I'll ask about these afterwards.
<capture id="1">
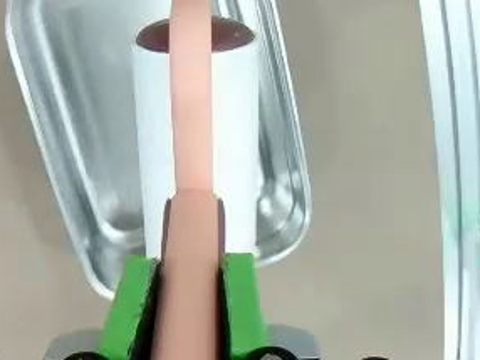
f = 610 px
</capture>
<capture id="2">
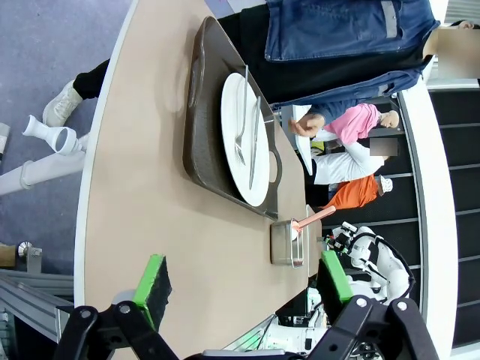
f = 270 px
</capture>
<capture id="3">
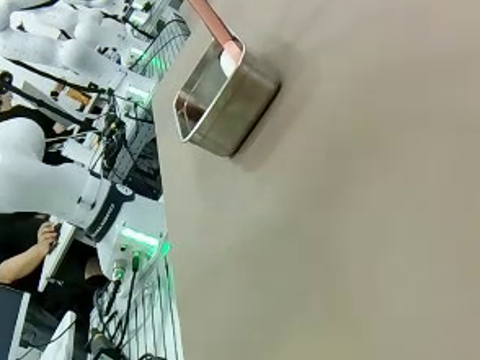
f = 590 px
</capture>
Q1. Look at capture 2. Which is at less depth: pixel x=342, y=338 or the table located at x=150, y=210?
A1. Pixel x=342, y=338

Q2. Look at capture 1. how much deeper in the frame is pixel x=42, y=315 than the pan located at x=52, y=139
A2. 3.3 inches

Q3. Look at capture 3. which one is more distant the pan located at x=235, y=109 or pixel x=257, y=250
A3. The pan located at x=235, y=109

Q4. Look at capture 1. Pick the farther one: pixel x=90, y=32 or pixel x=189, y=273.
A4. Pixel x=90, y=32

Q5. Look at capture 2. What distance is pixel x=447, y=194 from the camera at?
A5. 131.1 inches

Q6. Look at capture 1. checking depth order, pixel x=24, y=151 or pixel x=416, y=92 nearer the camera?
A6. Pixel x=24, y=151

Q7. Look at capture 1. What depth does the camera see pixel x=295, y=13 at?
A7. 13.9 inches

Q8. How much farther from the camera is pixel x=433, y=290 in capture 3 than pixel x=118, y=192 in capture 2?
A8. 2.9 inches

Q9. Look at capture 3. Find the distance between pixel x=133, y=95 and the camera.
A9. 92.3 inches

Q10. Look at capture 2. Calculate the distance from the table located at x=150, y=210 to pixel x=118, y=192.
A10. 1.9 inches

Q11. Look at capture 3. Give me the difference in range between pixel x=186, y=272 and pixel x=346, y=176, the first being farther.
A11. 6.9 inches

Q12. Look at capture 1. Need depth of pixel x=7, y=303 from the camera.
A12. 14.2 inches

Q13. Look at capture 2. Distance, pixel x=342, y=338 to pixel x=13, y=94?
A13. 48.3 inches

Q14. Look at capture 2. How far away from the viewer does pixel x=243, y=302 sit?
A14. 18.2 inches

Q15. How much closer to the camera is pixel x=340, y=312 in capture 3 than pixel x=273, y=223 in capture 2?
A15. 12.3 inches

